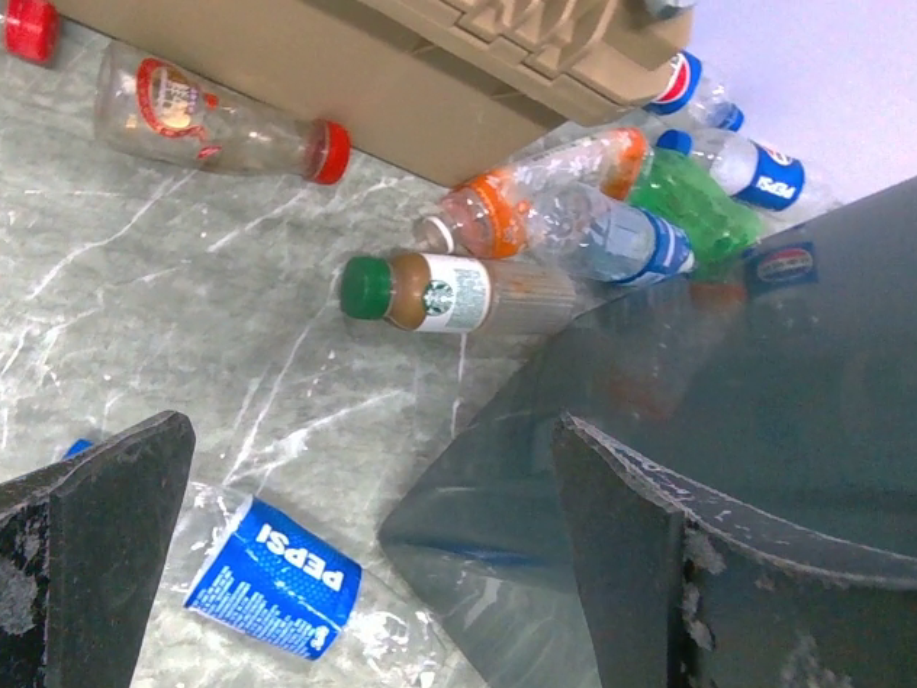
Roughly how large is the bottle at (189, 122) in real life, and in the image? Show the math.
Actual size: about 15.1 cm
Endpoints: (98, 88), (338, 178)
Apparent size = sqrt((338 - 98)^2 + (178 - 88)^2) = 256 px
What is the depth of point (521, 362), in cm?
48.9
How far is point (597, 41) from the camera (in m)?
0.293
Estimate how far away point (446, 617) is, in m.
0.400
